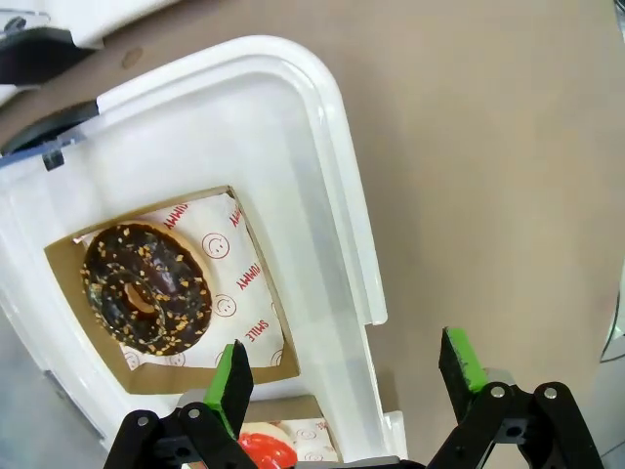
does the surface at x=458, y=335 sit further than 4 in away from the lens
Yes.
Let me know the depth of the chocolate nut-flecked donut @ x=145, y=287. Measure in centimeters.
19.2 cm.
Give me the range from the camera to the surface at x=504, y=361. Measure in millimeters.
271 mm.
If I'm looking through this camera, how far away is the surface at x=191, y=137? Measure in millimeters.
188 mm.
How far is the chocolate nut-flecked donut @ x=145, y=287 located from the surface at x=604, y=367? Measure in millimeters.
474 mm.
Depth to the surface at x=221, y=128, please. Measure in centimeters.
18.7 cm.
